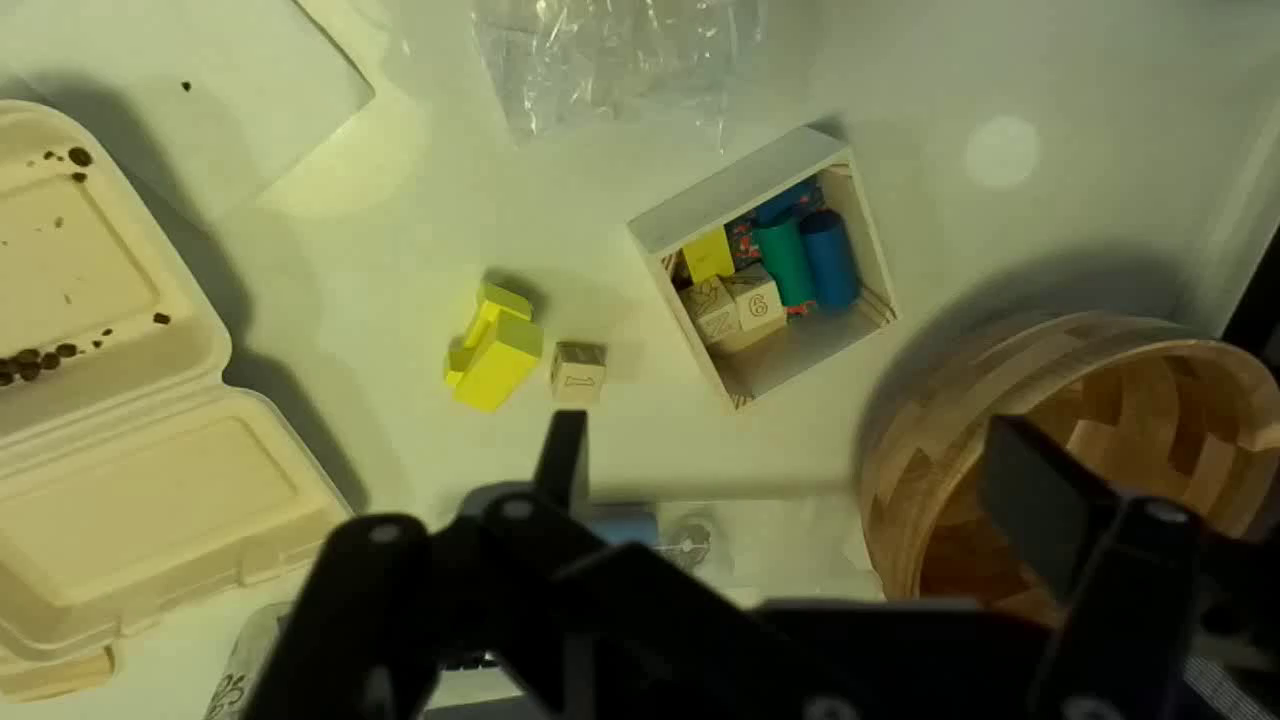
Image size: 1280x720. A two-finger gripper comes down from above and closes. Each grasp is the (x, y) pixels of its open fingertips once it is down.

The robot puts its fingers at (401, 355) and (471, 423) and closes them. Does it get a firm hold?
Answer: No

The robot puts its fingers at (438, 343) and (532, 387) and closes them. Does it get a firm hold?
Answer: Yes

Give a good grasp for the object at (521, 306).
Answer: [[446, 313], [544, 386]]

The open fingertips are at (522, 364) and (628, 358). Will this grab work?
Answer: No

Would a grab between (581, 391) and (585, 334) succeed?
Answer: Yes

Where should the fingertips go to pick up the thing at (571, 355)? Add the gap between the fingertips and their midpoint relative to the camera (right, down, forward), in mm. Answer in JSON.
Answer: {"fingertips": [[574, 404], [576, 320]], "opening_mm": 66, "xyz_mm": [-48, 0, 498]}

